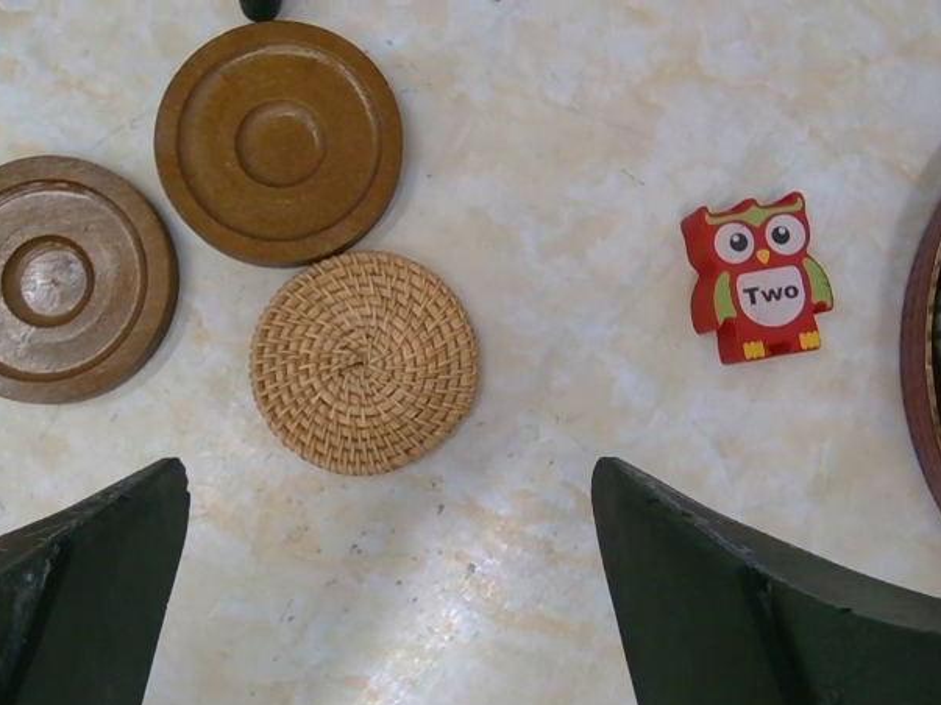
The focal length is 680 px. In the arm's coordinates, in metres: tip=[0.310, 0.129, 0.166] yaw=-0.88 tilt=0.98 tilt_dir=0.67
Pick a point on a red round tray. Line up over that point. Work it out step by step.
Red round tray: pixel (923, 359)
Where the gripper would land: (386, 464)
Error right in the image ≈ 0.226 m
Error up in the image ≈ 0.044 m
Image right, in the arm's axes = (cos(yaw), sin(yaw)) = (cos(-0.88), sin(-0.88)) = (0.637, -0.771)
Image up, in the arm's axes = (-sin(yaw), cos(yaw)) = (0.771, 0.637)
Move = error right × image right + error up × image up = 0.226 × (0.637, -0.771) + 0.044 × (0.771, 0.637) = (0.178, -0.146) m
New position = tip + move = (0.310, 0.129) + (0.178, -0.146) = (0.488, -0.017) m
Distance to move = √(0.178² + (-0.146)²) = 0.230 m
Lined up to begin with (within 0.02 m)? 0.230 ≥ 0.02, so no
